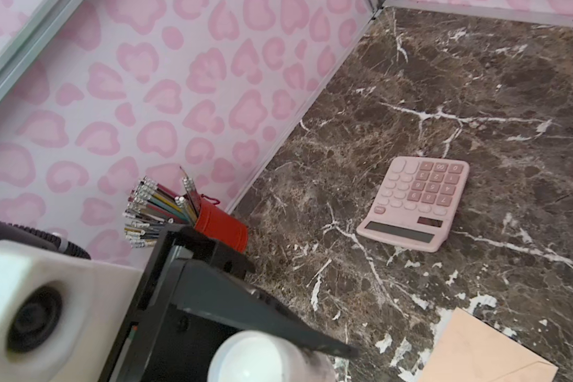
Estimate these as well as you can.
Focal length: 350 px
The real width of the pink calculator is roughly 115 mm.
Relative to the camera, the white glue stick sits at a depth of 113 mm.
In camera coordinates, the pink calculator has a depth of 477 mm.
